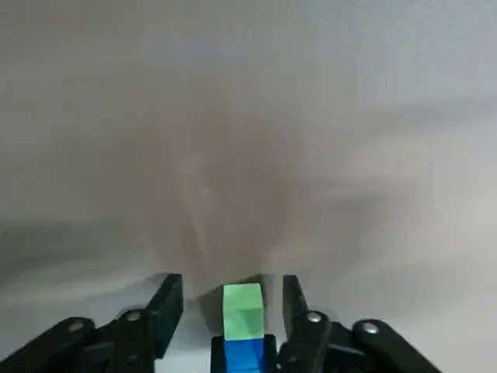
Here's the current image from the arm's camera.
### I'm wondering whether the green cube @ x=242, y=299 is less wide than 0.04m.
yep

